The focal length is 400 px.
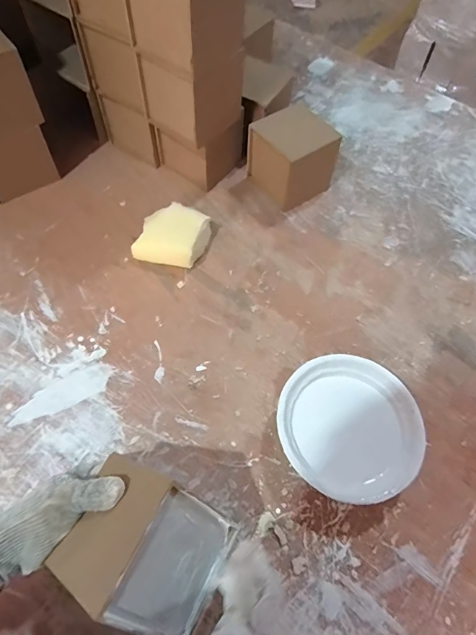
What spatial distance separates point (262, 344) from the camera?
58.4cm

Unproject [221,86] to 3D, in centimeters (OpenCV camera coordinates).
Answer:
(-2.4, -32.8, 56.9)

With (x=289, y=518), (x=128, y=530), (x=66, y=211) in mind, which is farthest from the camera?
(x=66, y=211)

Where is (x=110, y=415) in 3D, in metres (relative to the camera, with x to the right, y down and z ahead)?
(-0.166, 0.127, 0.521)

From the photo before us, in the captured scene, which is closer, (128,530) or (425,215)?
(128,530)

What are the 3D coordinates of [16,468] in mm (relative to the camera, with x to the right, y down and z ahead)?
(-269, 183, 486)

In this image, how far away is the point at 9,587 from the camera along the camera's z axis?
0.429 m

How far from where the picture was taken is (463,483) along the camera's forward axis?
1.658ft

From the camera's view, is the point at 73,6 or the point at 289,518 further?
the point at 73,6

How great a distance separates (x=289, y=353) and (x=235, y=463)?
0.559 ft

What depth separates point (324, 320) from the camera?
0.608 metres

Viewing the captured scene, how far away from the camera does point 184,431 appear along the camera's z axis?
518 millimetres

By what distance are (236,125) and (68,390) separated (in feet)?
1.609

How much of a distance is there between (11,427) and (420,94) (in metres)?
1.011

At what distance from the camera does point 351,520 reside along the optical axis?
1.573 ft

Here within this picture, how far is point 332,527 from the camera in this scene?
47.4cm

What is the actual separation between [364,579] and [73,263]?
1.906ft

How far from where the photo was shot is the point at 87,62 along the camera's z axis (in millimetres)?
639

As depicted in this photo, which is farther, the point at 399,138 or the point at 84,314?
the point at 399,138

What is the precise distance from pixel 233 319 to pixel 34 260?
32.9cm

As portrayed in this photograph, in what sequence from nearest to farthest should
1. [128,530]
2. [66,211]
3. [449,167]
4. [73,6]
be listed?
1. [128,530]
2. [73,6]
3. [66,211]
4. [449,167]

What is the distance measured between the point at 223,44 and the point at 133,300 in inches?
14.52

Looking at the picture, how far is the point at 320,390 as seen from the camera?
20.32 inches
